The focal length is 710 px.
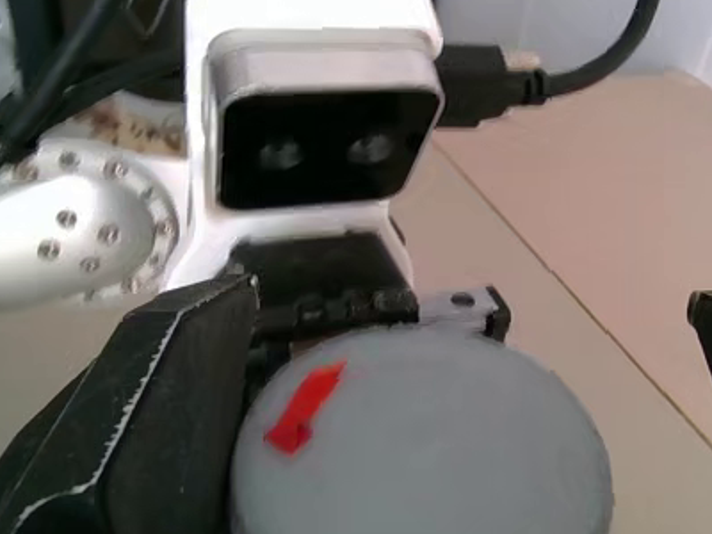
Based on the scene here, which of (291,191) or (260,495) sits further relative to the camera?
(291,191)

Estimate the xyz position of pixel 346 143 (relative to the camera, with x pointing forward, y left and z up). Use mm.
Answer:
(138, 2, 24)

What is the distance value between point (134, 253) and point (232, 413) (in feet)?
0.439

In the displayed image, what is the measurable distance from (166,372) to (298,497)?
0.096ft

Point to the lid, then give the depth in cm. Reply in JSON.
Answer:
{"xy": [417, 477], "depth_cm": 9.4}

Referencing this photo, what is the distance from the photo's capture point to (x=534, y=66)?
0.163m

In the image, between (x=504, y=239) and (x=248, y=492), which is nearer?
(x=248, y=492)

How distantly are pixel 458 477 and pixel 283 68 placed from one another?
0.072 m

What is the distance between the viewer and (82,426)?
0.065m

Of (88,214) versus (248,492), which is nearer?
(248,492)

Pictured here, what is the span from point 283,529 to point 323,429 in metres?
0.015

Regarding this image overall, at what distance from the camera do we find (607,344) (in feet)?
1.362

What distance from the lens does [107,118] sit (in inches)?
8.34

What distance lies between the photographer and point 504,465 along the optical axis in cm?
9.5

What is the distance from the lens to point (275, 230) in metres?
0.165

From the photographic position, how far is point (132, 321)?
3.08 inches

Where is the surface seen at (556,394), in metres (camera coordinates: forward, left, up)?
(0.105, -0.030, -0.019)

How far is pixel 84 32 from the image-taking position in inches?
5.36
